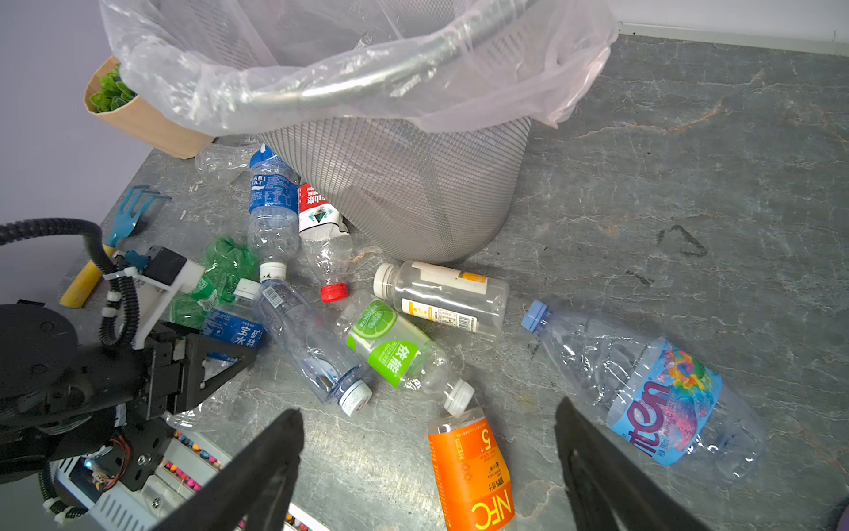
Q1. A lid slides in horizontally and hides the blue-label bottle at column 232, row 328 only after hiding the orange-label bottle at column 469, row 463. From which side of the image does it enter: right or left?
A1. right

Q2. In the camera image, the blue-label bottle at column 232, row 328 is absent from which side of the orange-label bottle at column 469, row 463: left or right?
A2. right

